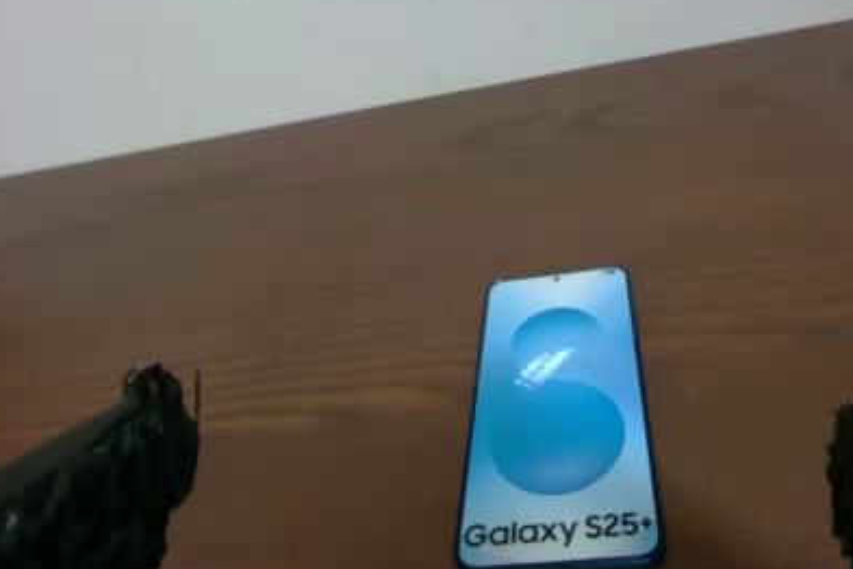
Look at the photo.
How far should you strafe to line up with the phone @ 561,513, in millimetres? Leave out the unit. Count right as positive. 17
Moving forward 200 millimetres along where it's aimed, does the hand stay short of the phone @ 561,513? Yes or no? no
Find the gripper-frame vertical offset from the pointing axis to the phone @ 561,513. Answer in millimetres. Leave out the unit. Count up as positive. -145
